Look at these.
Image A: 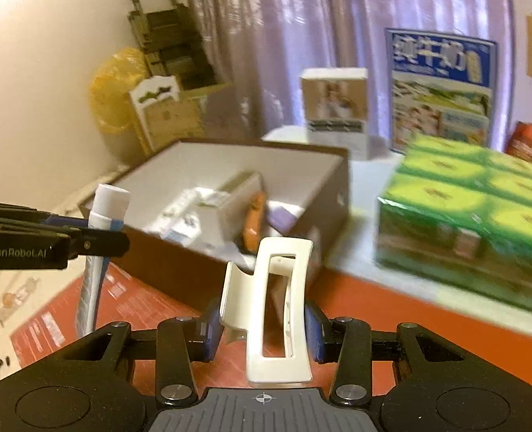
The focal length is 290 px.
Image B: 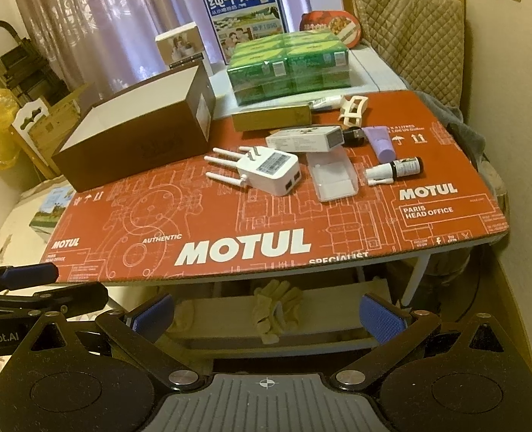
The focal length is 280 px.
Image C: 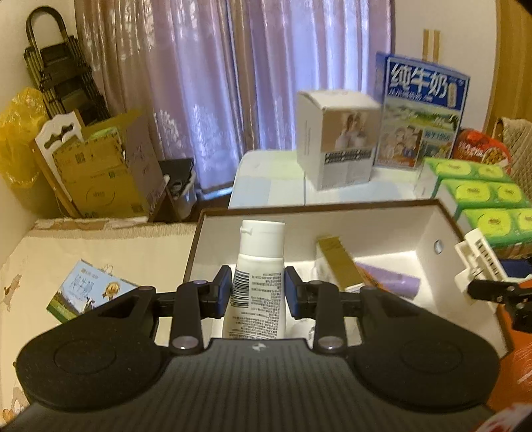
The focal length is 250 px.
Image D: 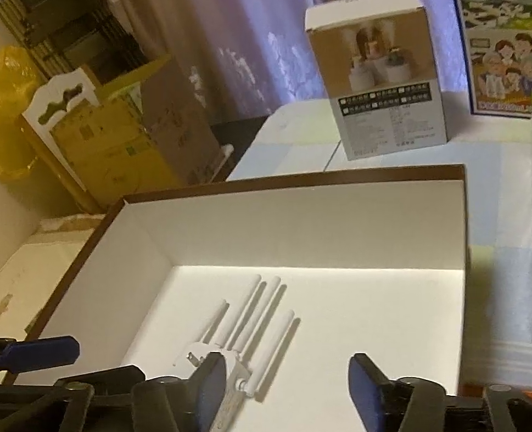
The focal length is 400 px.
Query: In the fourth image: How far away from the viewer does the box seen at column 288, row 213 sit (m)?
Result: Depth: 0.362 m.
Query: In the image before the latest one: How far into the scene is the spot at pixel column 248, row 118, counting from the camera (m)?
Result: The spot at pixel column 248, row 118 sits about 1.348 m away.
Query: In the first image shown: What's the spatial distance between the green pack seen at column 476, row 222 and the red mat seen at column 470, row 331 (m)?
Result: 0.121 m or so.
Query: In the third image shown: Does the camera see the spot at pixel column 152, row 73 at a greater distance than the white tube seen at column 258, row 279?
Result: Yes.
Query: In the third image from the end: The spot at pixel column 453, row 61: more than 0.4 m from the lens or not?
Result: Yes.
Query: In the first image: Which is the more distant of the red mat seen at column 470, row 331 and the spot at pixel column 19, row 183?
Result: That's the spot at pixel column 19, row 183.
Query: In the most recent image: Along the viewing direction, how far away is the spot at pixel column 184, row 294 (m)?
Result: About 0.452 m from the camera.
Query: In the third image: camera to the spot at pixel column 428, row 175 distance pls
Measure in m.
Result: It's roughly 0.417 m from the lens.
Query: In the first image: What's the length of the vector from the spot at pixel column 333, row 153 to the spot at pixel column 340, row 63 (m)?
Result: Around 1.197 m, point to point.
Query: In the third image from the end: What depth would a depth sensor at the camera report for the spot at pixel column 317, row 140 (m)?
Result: The camera is 0.378 m from the spot at pixel column 317, row 140.
